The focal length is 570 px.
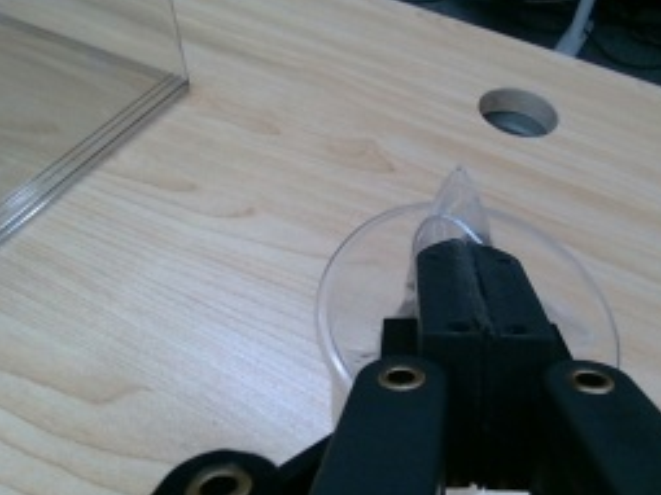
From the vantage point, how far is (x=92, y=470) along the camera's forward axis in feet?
0.651

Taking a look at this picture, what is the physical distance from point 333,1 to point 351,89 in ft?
0.361

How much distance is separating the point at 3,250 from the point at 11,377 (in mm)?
65

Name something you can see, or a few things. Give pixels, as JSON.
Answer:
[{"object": "clear plastic box", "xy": [11, 104]}, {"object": "small clear plastic cup", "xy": [574, 301]}]

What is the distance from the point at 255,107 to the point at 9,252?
0.144 meters

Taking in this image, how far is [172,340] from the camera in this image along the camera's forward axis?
0.759ft

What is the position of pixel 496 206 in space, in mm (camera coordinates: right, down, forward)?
(86, -22, 284)

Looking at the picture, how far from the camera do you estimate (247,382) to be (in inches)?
8.62

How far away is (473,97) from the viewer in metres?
0.347

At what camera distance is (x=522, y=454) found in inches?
3.03

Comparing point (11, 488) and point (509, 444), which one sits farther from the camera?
point (11, 488)

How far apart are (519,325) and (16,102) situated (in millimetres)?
303

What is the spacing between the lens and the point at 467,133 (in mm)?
323

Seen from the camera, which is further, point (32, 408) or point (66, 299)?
point (66, 299)

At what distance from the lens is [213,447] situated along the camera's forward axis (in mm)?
203

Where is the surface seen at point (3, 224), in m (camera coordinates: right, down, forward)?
(-0.138, -0.010, 0.265)

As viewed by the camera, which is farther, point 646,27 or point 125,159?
point 646,27

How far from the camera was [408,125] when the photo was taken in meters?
0.325
